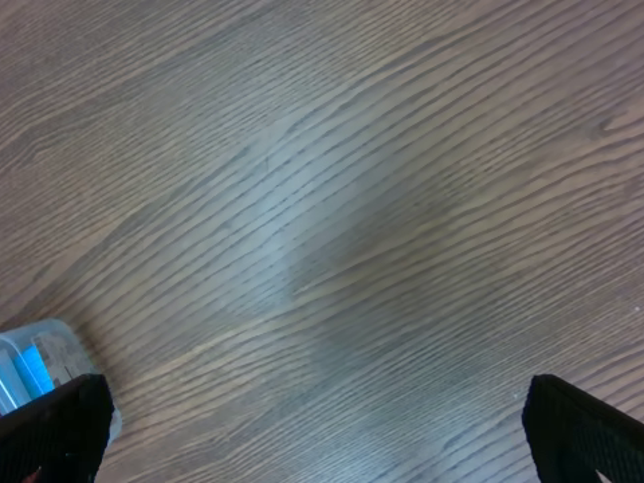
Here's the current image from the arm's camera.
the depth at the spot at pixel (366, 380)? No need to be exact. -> about 36cm
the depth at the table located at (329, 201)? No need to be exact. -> about 34cm
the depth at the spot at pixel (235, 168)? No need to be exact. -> about 34cm
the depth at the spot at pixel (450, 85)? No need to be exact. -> about 34cm
